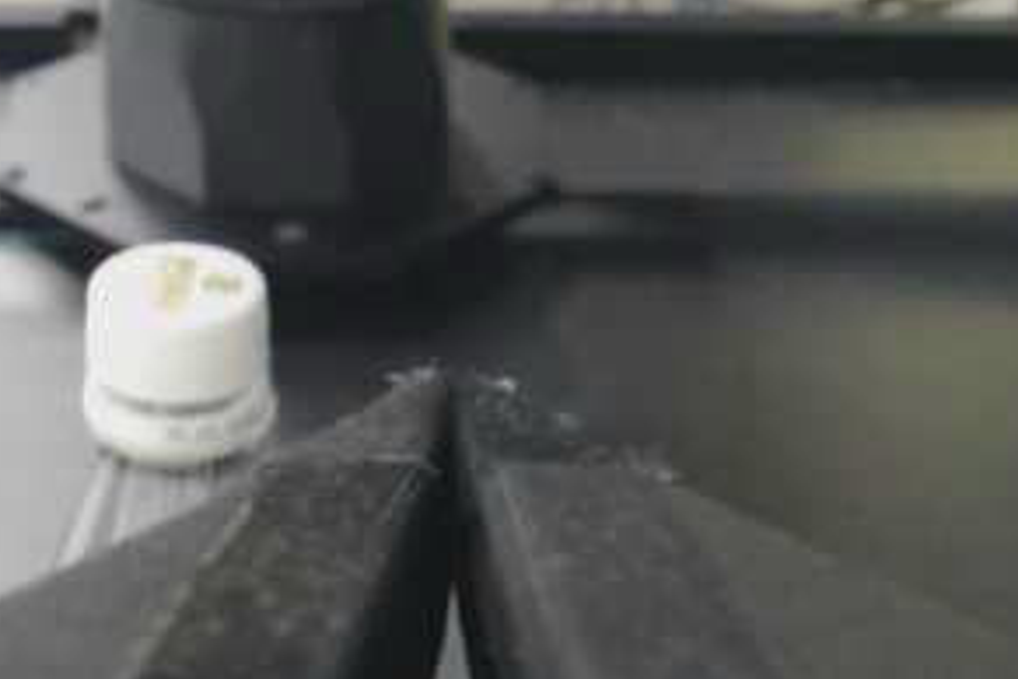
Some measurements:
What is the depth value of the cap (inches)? Its depth is about 15 inches.
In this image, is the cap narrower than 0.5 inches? No
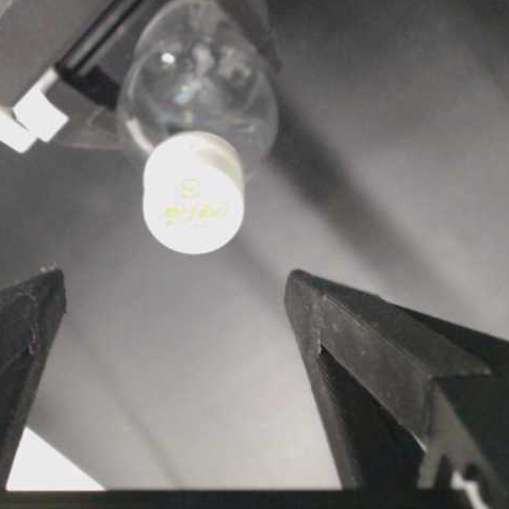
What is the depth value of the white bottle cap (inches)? Its depth is about 8 inches.
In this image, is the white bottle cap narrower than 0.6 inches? No
